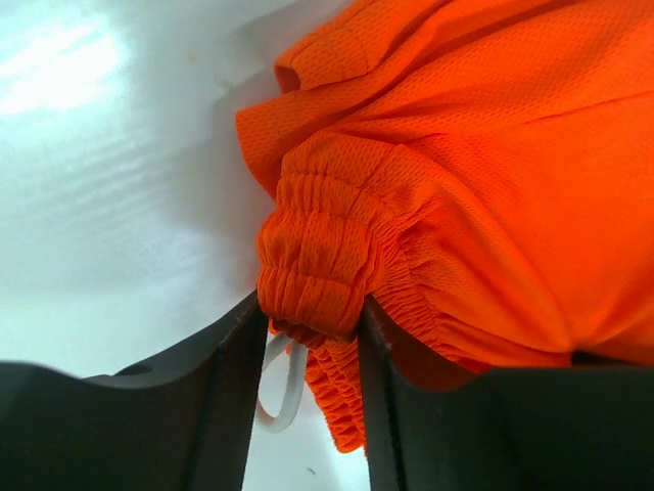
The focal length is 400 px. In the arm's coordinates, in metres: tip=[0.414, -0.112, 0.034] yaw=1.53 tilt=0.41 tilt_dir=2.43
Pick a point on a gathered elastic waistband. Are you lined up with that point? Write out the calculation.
Gathered elastic waistband: pixel (318, 277)
Where the gripper would land: (310, 294)
Offset right in the picture: about 0.000 m
Offset up in the picture: about 0.018 m
Picture right, in the arm's axes = (cos(yaw), sin(yaw)) = (cos(1.53), sin(1.53)) = (0.041, 0.999)
Picture up, in the arm's axes = (-sin(yaw), cos(yaw)) = (-0.999, 0.041)
Move = offset right * picture right + offset up * picture up = 0.000 * (0.041, 0.999) + 0.018 * (-0.999, 0.041) = (-0.018, 0.001) m
Target = tip + move = (0.414, -0.112) + (-0.018, 0.001) = (0.396, -0.111) m
Distance to move = sqrt((-0.018)^2 + 0.001^2) = 0.018 m
Lined up (within 0.02 m)? 0.018 < 0.02, so yes
